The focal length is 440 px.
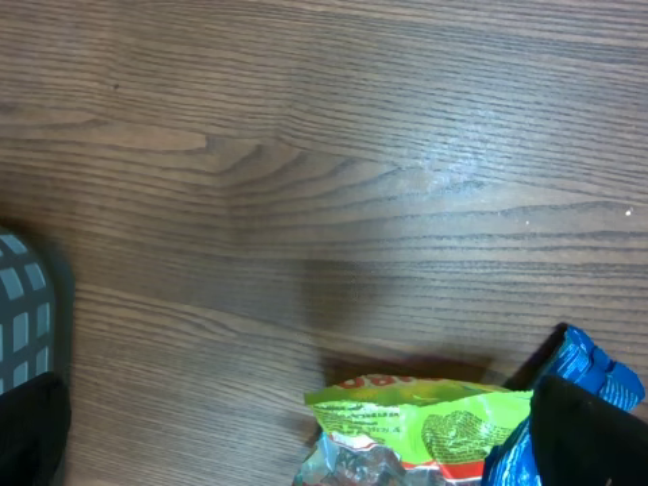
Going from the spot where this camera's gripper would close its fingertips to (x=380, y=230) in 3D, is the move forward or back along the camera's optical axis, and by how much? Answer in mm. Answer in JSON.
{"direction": "forward", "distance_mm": 206}

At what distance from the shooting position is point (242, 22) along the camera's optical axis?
287 millimetres

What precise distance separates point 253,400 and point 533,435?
26.4cm

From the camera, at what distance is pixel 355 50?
0.286 m

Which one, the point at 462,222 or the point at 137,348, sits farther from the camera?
the point at 137,348

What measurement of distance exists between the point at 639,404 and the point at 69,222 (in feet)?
1.379

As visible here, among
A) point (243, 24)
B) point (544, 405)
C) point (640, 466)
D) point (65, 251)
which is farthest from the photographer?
point (65, 251)

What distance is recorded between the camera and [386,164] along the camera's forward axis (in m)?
0.295

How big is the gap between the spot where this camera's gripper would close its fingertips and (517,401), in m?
0.217

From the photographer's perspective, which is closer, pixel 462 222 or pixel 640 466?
pixel 640 466

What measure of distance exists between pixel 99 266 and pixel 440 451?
0.879 ft

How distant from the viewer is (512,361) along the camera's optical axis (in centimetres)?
30.8

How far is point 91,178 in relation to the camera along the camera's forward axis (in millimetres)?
308

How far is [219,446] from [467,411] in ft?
0.615

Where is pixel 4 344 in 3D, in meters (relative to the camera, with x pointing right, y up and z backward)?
(-0.178, -0.057, -0.231)

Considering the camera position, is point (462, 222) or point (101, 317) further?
point (101, 317)

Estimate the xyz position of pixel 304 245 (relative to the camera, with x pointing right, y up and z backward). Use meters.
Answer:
(-0.014, -0.001, -0.306)

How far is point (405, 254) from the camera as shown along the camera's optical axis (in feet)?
0.992

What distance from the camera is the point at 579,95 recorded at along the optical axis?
0.282 m

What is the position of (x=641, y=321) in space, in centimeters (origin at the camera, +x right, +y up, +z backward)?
(20.8, -5.2, -30.0)

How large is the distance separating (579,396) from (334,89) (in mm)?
248

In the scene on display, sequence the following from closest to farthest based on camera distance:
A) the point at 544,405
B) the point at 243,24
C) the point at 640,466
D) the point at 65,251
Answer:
the point at 640,466
the point at 544,405
the point at 243,24
the point at 65,251

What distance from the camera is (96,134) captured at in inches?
11.94

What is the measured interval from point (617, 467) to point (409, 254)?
0.773 feet

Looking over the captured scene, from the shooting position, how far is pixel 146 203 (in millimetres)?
308

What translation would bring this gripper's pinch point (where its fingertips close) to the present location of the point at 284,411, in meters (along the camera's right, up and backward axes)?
(-0.022, -0.091, -0.229)

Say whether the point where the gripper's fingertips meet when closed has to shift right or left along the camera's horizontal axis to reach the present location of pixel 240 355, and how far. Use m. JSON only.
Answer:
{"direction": "left", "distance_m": 0.054}
